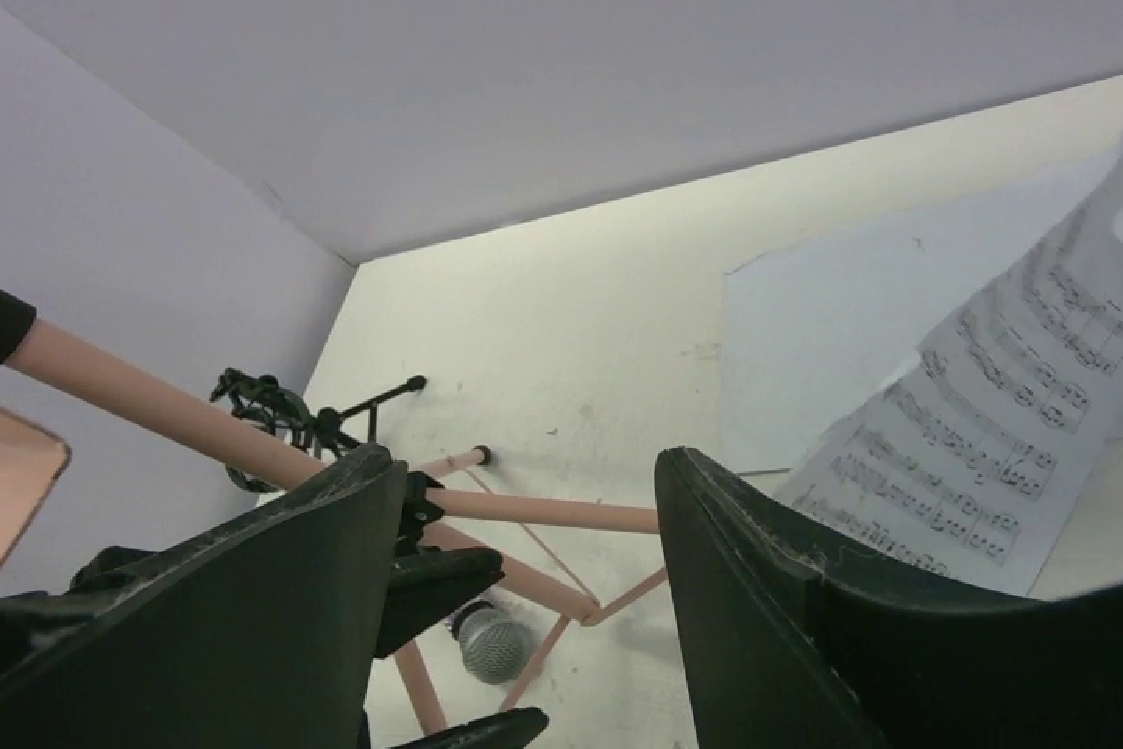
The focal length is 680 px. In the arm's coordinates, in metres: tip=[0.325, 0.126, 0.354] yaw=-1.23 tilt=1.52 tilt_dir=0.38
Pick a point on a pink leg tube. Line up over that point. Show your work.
Pink leg tube: at (414, 663)
Where the gripper would land: (883, 703)
Offset right in the image ≈ -0.190 m
Offset up in the image ≈ 0.012 m
Image right, in the arm's axes = (cos(yaw), sin(yaw)) = (cos(-1.23), sin(-1.23)) = (0.334, -0.942)
Image up, in the arm's axes = (-sin(yaw), cos(yaw)) = (0.942, 0.334)
Move = offset right · image right + offset up · image up = -0.190 · (0.334, -0.942) + 0.012 · (0.942, 0.334) = (-0.052, 0.183) m
Goal = tip + move = (0.325, 0.126) + (-0.052, 0.183) = (0.273, 0.309) m
Distance to move = √((-0.052)² + 0.183²) = 0.190 m
Lined up before the move (within 0.02 m)? 0.190 ≥ 0.02, so no
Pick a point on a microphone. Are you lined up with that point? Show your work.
Microphone: at (492, 635)
Where the gripper would land: (883, 703)
Offset right in the image ≈ -0.252 m
Offset up in the image ≈ 0.067 m
Image right, in the arm's axes = (cos(yaw), sin(yaw)) = (cos(-1.23), sin(-1.23)) = (0.334, -0.942)
Image up, in the arm's axes = (-sin(yaw), cos(yaw)) = (0.942, 0.334)
Move = offset right · image right + offset up · image up = -0.252 · (0.334, -0.942) + 0.067 · (0.942, 0.334) = (-0.021, 0.260) m
Goal = tip + move = (0.325, 0.126) + (-0.021, 0.260) = (0.304, 0.386) m
Distance to move = √((-0.021)² + 0.260²) = 0.261 m
Lined up (within 0.02 m)? 0.261 ≥ 0.02, so no
